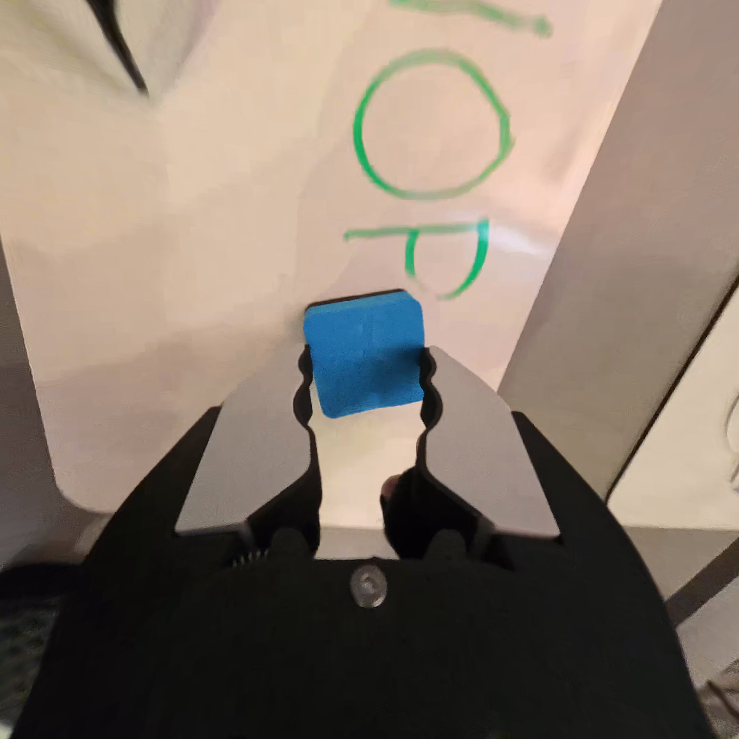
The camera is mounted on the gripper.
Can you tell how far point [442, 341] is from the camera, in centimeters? About 16.0 cm from the camera.
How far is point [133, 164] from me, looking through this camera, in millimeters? Roughly 117 mm.
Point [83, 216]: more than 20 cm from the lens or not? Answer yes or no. no
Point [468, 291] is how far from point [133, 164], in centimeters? roughly 14.7 cm
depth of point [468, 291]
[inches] 5.9 in from the camera.
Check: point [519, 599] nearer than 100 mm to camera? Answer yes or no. yes
